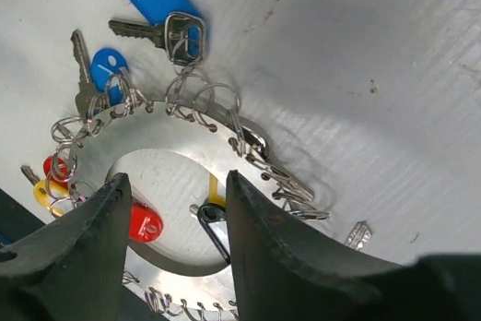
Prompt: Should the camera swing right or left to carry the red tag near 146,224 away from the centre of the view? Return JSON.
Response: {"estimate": "right"}

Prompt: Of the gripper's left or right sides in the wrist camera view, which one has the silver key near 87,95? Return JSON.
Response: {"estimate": "left"}

